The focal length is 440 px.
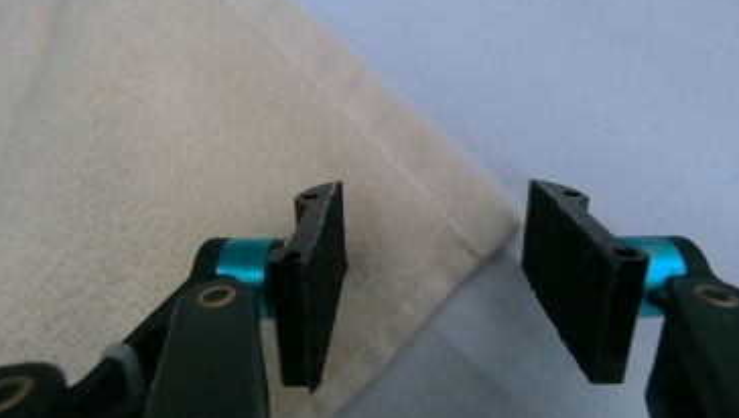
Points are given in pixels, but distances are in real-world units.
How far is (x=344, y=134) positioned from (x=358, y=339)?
4.8 cm

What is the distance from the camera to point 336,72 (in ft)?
0.386

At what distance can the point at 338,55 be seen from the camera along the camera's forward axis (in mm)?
130

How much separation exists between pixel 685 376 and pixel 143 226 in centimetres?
10.8

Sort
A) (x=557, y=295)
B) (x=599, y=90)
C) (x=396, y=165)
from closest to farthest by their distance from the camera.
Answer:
1. (x=557, y=295)
2. (x=396, y=165)
3. (x=599, y=90)

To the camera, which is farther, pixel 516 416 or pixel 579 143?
pixel 579 143

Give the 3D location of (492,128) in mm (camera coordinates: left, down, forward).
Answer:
(-34, -22, 119)

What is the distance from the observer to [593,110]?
0.390ft

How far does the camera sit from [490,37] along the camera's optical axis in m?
0.130

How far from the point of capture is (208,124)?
0.372 ft

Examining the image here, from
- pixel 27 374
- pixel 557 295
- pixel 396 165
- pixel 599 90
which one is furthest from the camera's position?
pixel 599 90

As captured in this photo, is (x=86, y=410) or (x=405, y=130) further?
(x=405, y=130)

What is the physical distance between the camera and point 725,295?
0.208ft

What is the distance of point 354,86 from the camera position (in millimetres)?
114

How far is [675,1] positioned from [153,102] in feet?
0.512

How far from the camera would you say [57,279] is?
10.2 centimetres

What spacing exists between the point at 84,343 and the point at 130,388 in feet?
0.150

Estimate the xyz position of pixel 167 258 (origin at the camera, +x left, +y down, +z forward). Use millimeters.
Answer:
(46, 11, 102)

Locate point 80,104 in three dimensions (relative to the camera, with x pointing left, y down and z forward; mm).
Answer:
(76, -28, 119)

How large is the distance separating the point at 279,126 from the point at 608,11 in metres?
0.106

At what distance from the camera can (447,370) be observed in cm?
9.7

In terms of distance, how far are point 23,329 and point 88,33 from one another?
3.66 inches

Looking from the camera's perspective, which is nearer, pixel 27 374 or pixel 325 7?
pixel 27 374
